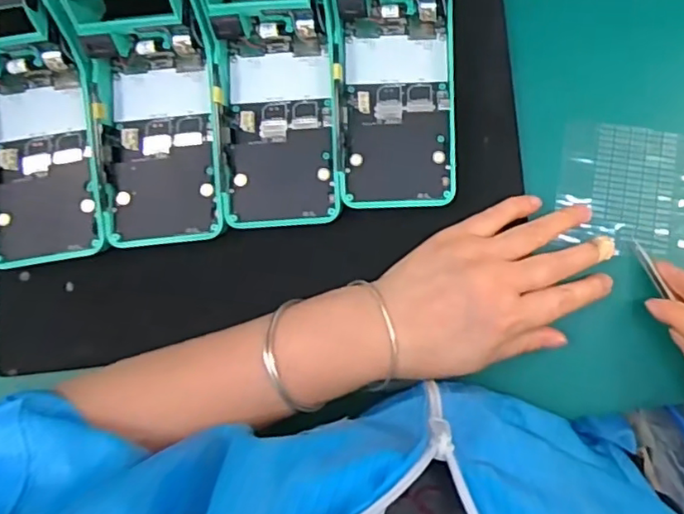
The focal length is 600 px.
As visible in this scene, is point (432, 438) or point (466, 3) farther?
point (466, 3)

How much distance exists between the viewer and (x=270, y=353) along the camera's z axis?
34.4 cm

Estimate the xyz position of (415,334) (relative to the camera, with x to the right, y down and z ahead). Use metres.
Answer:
(0.043, 0.042, 0.339)

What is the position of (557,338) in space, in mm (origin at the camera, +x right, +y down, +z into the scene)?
(135, 50, 363)

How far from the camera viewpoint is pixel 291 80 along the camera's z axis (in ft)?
1.290

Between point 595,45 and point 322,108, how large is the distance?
20.0 cm

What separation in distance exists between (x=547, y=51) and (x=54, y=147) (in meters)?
0.333

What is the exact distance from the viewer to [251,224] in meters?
0.397

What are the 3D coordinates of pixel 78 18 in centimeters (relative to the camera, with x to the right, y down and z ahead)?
(-15.8, -14.7, 38.3)

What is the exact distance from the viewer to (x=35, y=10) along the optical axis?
1.244 feet

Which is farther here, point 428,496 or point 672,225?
point 672,225

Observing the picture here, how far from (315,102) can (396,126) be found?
56 millimetres

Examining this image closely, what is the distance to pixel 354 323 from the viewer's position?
36.1cm

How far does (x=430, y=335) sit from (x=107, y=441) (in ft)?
0.540

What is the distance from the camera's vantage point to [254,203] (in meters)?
0.394

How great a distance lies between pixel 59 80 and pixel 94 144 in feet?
0.183

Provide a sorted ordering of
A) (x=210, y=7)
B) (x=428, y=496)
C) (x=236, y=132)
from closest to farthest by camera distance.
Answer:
1. (x=428, y=496)
2. (x=210, y=7)
3. (x=236, y=132)

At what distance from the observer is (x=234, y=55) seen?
403 millimetres

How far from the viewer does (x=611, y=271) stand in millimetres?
371

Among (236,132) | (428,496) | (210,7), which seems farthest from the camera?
(236,132)

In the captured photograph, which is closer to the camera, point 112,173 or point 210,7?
point 210,7

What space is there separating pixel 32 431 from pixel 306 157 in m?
0.198

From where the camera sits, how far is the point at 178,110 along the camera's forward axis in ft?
1.343
